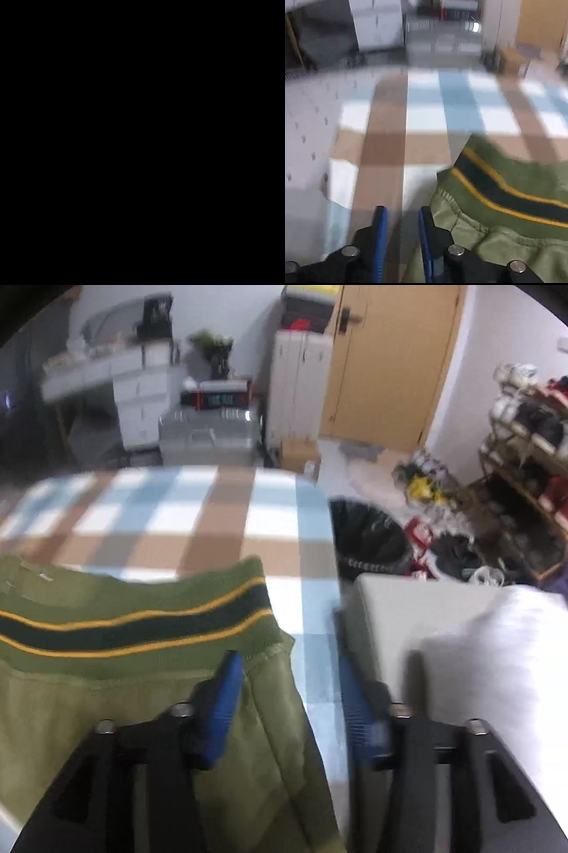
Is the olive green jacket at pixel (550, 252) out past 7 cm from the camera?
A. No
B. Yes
B
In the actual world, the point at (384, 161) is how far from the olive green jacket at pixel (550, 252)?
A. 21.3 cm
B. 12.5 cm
A
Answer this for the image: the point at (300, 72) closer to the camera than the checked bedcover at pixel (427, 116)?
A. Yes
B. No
B
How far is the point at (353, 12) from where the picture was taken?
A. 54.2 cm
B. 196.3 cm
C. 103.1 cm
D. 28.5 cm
C
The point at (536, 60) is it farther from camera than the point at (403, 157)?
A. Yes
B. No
A
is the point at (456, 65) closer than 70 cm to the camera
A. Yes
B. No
B
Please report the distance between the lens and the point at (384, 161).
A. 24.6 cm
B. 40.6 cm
A
